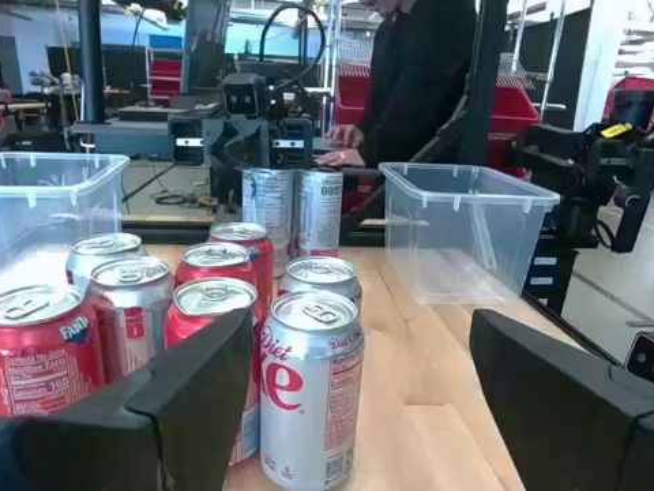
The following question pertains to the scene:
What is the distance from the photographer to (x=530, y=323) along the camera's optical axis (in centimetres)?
53.3

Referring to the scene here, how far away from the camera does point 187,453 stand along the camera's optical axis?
0.220ft

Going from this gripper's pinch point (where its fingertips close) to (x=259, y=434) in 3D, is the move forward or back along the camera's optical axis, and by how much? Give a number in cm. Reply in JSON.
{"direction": "forward", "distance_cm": 19.2}

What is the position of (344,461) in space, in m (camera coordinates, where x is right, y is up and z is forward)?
(0.011, -0.141, 0.285)

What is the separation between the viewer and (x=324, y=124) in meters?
2.547

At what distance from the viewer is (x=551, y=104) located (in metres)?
2.560

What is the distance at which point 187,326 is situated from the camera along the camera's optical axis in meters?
0.262

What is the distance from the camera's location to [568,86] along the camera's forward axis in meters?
2.568

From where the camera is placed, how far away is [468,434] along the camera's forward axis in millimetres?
348

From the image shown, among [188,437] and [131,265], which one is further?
[131,265]

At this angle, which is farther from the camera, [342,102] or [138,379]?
[342,102]

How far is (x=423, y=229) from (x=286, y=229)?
0.189m

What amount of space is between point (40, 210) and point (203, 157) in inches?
8.54

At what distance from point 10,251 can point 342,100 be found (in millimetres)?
2233

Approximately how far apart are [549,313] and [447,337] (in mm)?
164

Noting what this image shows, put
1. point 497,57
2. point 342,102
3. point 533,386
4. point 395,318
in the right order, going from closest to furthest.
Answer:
1. point 533,386
2. point 395,318
3. point 497,57
4. point 342,102

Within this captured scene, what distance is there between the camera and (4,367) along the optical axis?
0.237 metres

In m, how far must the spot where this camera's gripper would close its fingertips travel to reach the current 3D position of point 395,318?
0.430

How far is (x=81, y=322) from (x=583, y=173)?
32.77 inches

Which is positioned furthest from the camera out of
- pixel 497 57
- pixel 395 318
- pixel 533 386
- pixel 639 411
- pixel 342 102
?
pixel 342 102

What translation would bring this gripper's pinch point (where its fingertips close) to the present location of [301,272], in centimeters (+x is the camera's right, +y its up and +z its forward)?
(-2.9, 0.0, 22.5)

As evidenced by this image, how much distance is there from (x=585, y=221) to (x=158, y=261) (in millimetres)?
797

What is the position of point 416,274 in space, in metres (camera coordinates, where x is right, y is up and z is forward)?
(0.113, -0.037, 0.559)

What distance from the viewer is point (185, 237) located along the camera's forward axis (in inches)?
29.26

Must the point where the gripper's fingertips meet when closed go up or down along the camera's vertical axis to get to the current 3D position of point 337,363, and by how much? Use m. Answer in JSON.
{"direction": "down", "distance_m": 0.048}

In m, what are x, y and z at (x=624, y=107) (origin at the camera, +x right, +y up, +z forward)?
(0.522, 0.243, 0.771)

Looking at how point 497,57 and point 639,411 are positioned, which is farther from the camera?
point 497,57
